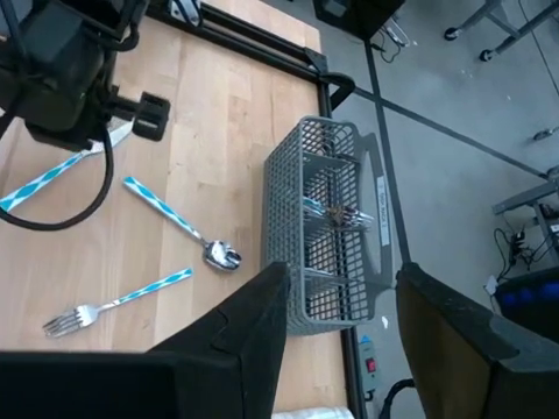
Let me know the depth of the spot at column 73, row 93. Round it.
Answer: ~29 centimetres
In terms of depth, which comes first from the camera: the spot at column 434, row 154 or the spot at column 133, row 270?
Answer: the spot at column 133, row 270
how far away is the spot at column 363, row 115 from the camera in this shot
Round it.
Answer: ~234 centimetres
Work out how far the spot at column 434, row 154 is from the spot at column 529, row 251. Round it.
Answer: ~95 centimetres
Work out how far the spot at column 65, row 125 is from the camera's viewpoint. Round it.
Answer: ~31 centimetres
